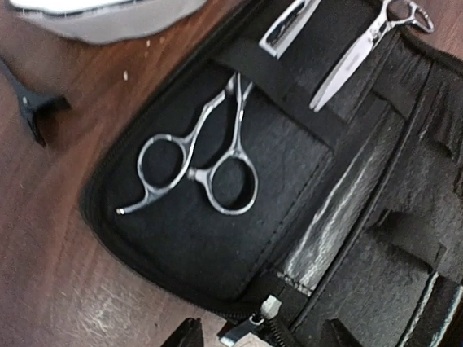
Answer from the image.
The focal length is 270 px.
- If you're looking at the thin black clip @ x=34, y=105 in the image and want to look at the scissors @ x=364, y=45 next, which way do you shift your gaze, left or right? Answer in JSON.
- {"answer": "right"}
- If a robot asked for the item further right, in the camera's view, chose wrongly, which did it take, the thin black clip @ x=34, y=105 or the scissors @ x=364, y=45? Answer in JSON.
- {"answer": "the thin black clip"}
